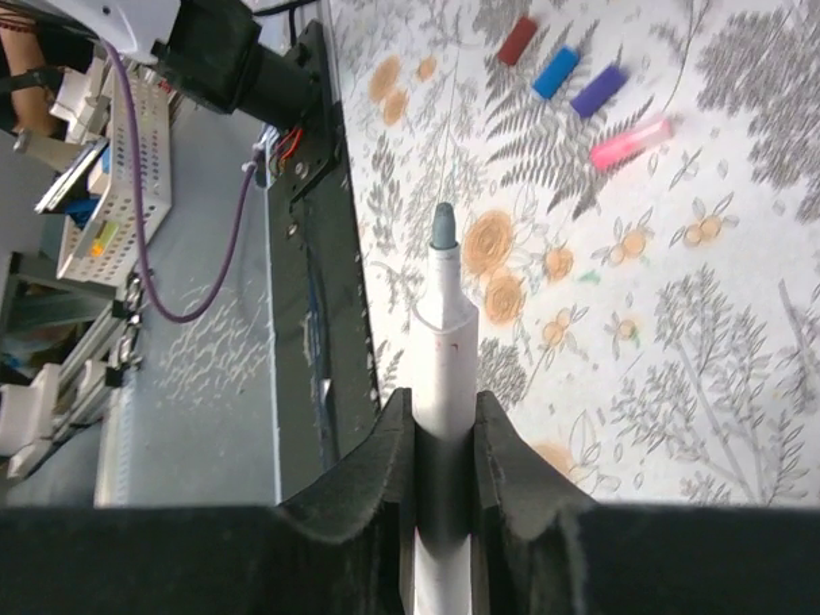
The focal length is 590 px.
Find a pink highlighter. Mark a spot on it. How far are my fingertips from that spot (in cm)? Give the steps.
Where the fingertips would meet: pixel (445, 403), depth ≈ 14.9 cm
Pink highlighter: pixel (651, 131), depth ≈ 29.2 cm
Ahead = object depth - fingertip depth = 29.2 - 14.9 = 14.3 cm
Right of the fingertips ≈ 10.3 cm
Down from the fingertips ≈ -11.8 cm
Total distance = √(ahead² + right² + down²) = √(14.3² + 10.3² + (-11.8)²) = 21.2 cm
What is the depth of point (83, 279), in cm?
85.3
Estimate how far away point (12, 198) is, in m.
2.086
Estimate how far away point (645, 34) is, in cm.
30.8
